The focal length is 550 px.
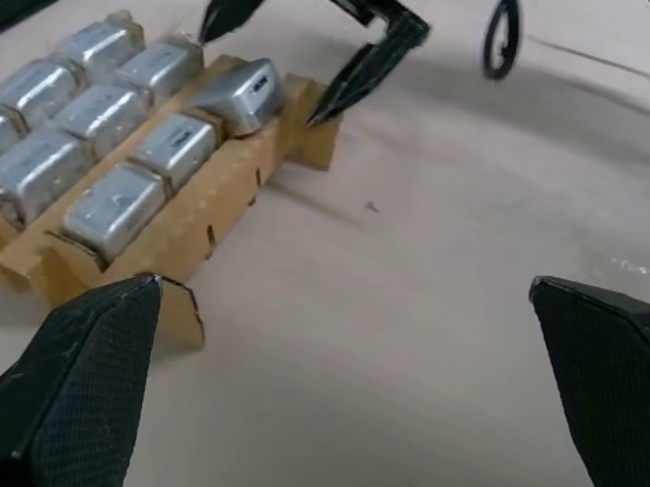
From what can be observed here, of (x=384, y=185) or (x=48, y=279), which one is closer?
(x=48, y=279)

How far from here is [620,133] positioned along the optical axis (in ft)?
1.16

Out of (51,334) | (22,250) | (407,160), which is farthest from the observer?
(407,160)

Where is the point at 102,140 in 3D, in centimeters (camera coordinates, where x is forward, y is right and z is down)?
(25.2, -10.5, -4.9)

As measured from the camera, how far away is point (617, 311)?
7.9 centimetres

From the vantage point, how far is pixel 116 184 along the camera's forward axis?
0.23 metres

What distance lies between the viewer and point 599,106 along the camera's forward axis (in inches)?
14.46

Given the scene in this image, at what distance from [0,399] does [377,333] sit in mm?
195

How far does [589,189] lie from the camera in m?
0.32

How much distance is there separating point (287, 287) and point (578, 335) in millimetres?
179

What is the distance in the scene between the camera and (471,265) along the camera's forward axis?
0.898 feet

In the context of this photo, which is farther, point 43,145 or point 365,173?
point 365,173

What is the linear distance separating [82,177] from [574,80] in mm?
325

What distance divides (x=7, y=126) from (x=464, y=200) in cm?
23.5

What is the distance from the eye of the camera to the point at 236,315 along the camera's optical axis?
0.804 feet

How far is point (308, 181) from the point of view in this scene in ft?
1.00

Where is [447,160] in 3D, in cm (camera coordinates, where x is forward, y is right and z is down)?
(32.3, 7.1, -4.8)

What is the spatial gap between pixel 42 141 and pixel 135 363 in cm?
19.3

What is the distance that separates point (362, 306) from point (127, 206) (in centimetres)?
11.2

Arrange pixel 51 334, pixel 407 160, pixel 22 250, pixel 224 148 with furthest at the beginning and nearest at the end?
1. pixel 407 160
2. pixel 224 148
3. pixel 22 250
4. pixel 51 334

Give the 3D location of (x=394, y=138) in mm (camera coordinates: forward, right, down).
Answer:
(332, 41, -63)

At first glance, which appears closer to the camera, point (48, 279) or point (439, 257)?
point (48, 279)

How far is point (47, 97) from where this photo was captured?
0.880 feet
